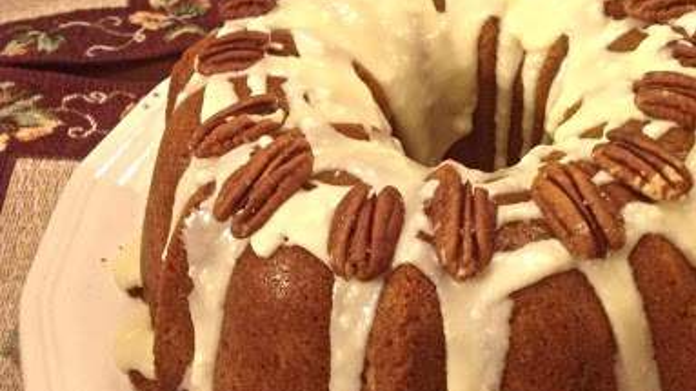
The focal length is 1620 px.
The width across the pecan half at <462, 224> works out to two centimetres.
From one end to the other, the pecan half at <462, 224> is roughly three centimetres.
